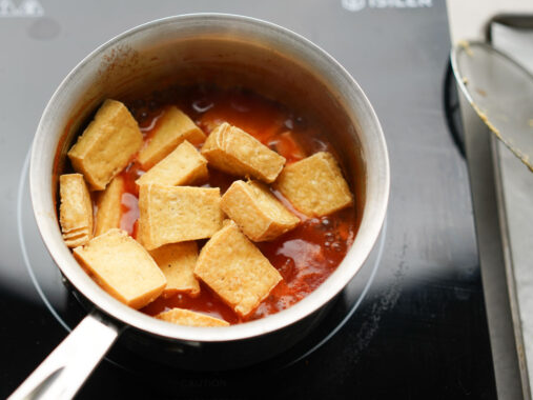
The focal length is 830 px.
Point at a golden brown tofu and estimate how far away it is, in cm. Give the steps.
Location: (236, 270)
Edge pixels: (211, 238), (261, 301)
Span in pixels = √((261 − 211)² + (301 − 238)²) = 80 px
Physical span ≈ 3.9 cm
Depth = focal length × physical span ÷ span in pixels = 830 × 3.9 ÷ 80 = 40.5 cm
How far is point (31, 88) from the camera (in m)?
0.485
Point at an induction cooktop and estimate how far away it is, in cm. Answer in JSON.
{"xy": [26, 286], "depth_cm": 44.6}
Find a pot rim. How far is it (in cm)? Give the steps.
Location: (247, 328)
Edge pixels: (33, 202), (386, 164)
Span in pixels = √((386 − 33)² + (202 − 164)²) = 355 px
Physical span ≈ 15.9 cm
Depth = focal length × physical span ÷ span in pixels = 830 × 15.9 ÷ 355 = 37.2 cm
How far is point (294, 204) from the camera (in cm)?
43.7
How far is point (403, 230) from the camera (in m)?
0.453
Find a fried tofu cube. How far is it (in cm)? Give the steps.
Location: (122, 267)
Edge pixels: (88, 242), (158, 296)
Span in pixels = √((158 − 88)² + (296 − 242)²) = 88 px
Physical span ≈ 4.2 cm
Depth = focal length × physical span ÷ span in pixels = 830 × 4.2 ÷ 88 = 39.6 cm
